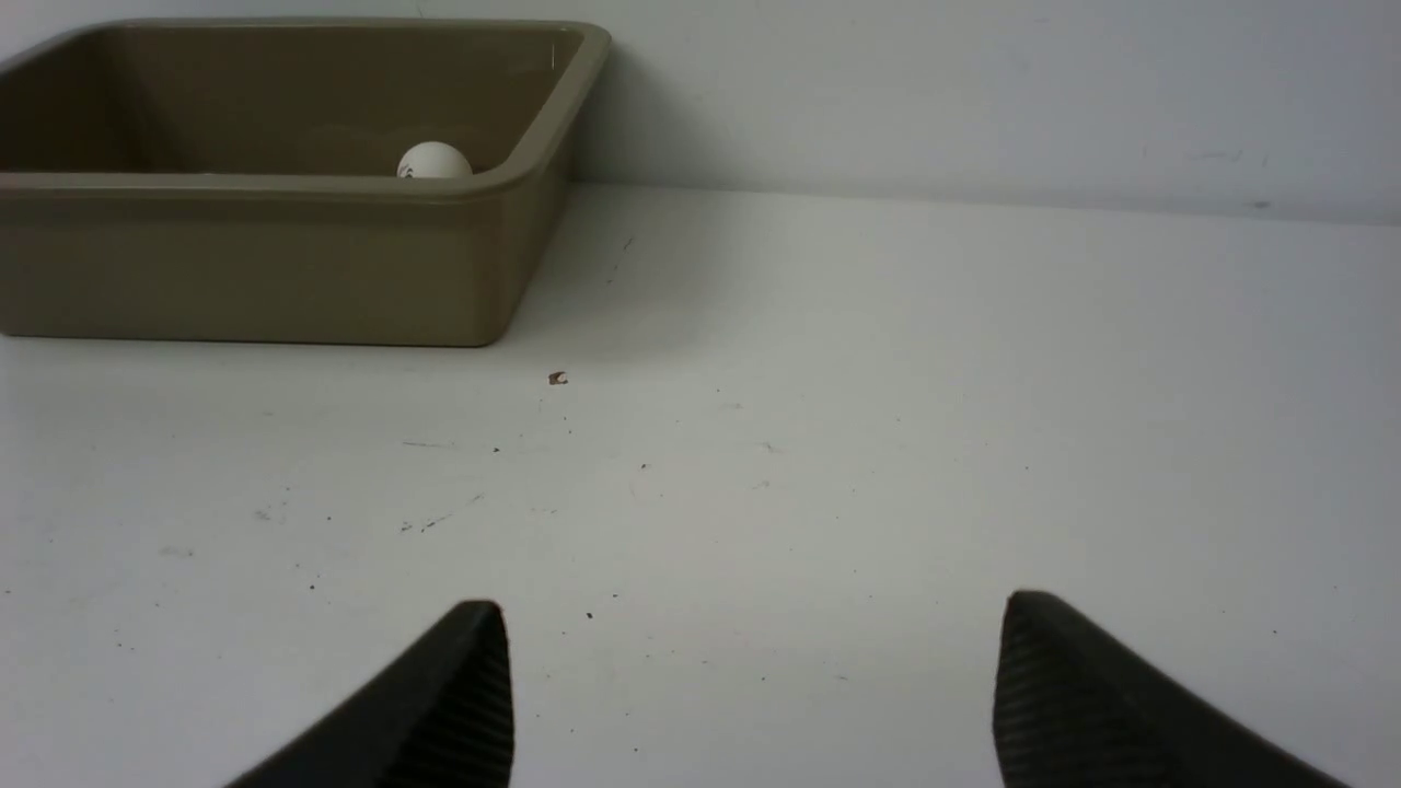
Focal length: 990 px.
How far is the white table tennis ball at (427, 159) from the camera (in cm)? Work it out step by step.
Physical size ≈ 3.4 cm
Edge pixels: (401, 159), (466, 159)
Apparent size = 466 - 401 = 65 px
Depth = focal length · physical size / apparent size = 990 · 3.4 / 65 = 51.8 cm
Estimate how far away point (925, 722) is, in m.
0.282
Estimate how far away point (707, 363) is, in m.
0.436
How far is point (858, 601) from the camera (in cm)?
32.0
